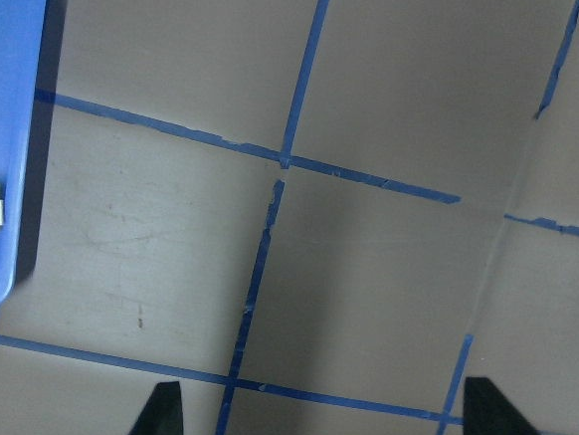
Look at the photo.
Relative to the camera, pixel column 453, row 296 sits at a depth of 0.484 m.
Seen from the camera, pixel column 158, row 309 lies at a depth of 0.461 m.
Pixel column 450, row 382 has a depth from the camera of 0.499 m.
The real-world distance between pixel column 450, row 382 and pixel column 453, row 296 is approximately 0.098 m.
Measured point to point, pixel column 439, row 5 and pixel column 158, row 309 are 0.400 m apart.
